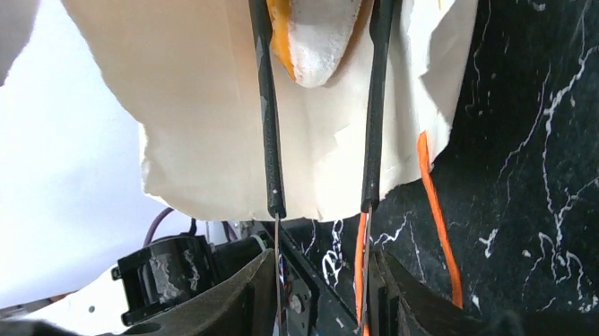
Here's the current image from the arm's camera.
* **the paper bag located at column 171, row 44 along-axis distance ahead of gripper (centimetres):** 9.1
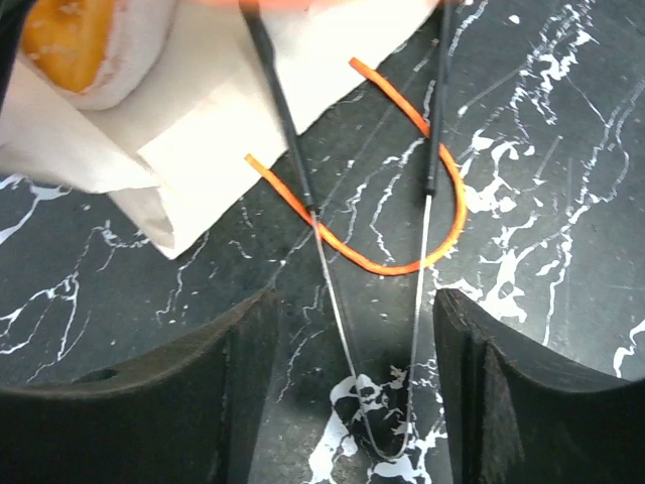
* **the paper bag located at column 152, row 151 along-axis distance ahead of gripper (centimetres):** 9.9
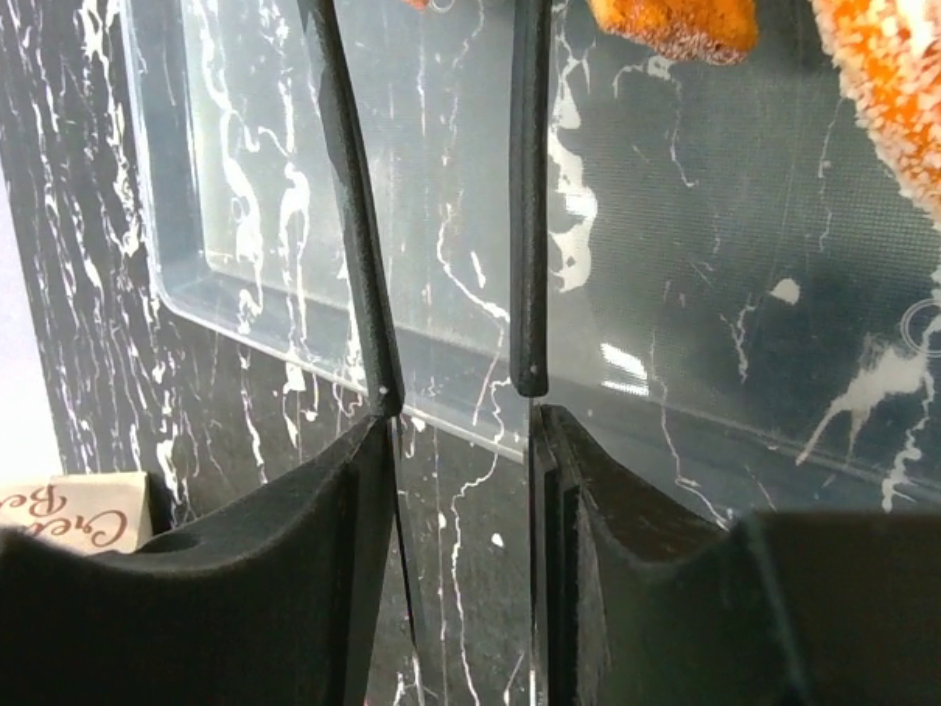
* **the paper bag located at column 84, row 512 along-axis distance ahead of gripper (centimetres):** 9.7
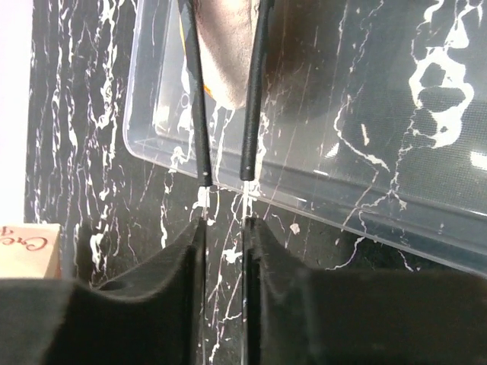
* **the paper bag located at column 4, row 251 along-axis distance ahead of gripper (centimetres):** 7.3
